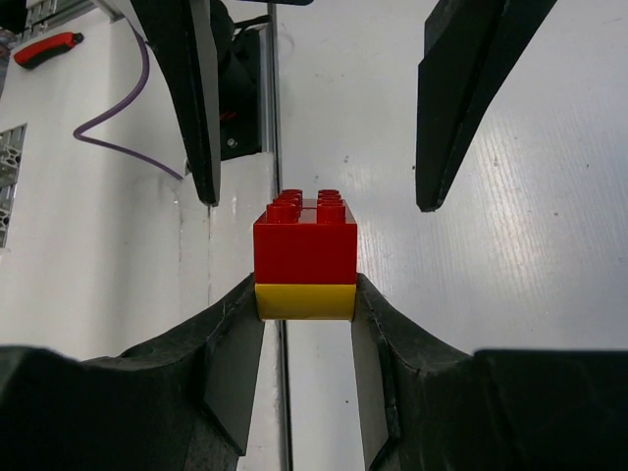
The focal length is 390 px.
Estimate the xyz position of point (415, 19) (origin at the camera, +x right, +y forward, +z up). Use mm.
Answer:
(116, 470, 264)

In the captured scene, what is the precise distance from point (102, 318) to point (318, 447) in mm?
349

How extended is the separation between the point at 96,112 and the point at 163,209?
0.847 feet

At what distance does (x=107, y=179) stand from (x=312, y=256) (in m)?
0.595

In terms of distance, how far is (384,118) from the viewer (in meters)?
0.449

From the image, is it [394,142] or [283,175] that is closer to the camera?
[394,142]

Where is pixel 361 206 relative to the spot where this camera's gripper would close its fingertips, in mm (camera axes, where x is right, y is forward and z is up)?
(50, 280, 49)

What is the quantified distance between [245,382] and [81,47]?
83.9cm

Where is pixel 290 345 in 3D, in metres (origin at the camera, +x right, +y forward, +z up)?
(-0.033, 0.415, -0.121)

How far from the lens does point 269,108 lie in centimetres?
51.2

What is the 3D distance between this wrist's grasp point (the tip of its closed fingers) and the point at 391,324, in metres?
0.061

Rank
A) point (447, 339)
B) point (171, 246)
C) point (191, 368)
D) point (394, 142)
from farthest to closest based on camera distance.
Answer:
point (171, 246), point (394, 142), point (447, 339), point (191, 368)

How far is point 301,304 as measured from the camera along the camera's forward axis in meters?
0.124

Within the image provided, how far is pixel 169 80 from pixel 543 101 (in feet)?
1.312

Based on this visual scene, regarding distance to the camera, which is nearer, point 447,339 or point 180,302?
point 447,339

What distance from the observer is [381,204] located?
42.1 cm

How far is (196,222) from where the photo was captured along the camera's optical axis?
1.671 feet

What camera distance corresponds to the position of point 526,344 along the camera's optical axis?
13.27 inches

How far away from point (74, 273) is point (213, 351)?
604 millimetres

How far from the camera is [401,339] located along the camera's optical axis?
84 millimetres

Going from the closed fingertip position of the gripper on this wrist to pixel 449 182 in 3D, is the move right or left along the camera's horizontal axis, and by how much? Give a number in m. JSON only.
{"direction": "right", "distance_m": 0.049}

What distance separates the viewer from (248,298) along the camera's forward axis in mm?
115

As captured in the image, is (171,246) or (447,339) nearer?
(447,339)

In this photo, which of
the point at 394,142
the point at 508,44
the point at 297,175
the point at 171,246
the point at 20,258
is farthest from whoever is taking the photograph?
the point at 20,258

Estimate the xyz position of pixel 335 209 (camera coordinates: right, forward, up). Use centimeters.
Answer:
(0.4, 12.6, 0.8)

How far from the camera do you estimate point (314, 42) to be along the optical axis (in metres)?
0.520

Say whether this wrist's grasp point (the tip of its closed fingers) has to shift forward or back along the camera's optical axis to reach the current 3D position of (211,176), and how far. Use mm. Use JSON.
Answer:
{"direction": "back", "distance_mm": 24}
